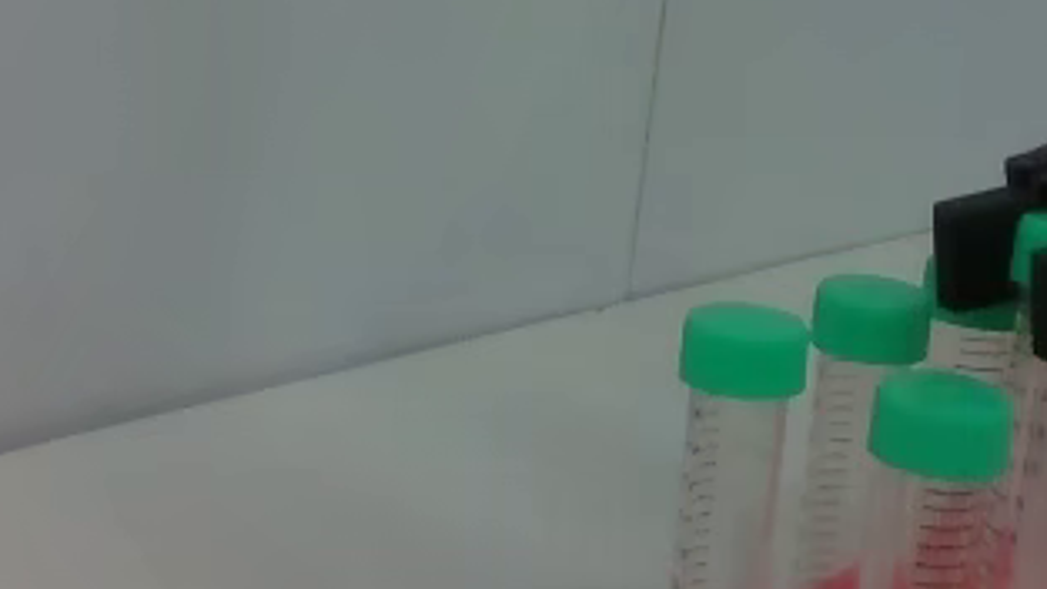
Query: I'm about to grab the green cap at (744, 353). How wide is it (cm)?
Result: 2.1
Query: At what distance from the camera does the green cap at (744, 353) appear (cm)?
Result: 33.0
